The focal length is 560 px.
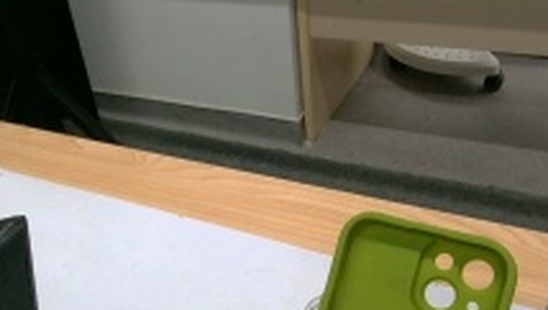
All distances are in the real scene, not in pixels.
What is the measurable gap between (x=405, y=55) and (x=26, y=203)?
5.192 ft

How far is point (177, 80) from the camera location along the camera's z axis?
5.819ft

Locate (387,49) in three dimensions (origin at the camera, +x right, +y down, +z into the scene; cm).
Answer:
(38.9, -35.8, 198.2)

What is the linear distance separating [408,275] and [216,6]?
4.599ft

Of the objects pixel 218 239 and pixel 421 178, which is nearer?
pixel 218 239

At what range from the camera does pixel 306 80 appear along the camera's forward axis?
5.200ft

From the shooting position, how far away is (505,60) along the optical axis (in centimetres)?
204.1

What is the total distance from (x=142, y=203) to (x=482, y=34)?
3.504 feet

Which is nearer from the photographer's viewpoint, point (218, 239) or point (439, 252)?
point (439, 252)

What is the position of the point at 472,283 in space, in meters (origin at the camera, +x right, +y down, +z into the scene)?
(0.098, 0.064, 0.277)

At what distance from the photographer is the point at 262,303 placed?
357mm

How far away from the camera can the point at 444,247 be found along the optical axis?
251 mm

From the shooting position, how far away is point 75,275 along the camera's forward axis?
1.297 feet

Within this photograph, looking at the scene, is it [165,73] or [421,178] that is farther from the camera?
[165,73]

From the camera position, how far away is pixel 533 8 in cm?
125.3

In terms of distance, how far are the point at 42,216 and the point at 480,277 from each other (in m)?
0.350

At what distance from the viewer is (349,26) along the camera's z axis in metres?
1.461

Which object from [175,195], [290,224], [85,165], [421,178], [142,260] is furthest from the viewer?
[421,178]

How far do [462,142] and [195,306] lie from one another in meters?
1.419

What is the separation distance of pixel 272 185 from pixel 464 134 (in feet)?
4.270

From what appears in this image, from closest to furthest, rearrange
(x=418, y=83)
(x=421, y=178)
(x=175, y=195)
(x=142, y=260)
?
(x=142, y=260), (x=175, y=195), (x=421, y=178), (x=418, y=83)

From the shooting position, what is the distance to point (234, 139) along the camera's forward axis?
1776 millimetres

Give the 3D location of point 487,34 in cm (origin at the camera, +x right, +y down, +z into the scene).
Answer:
(48.3, -27.1, 132.1)
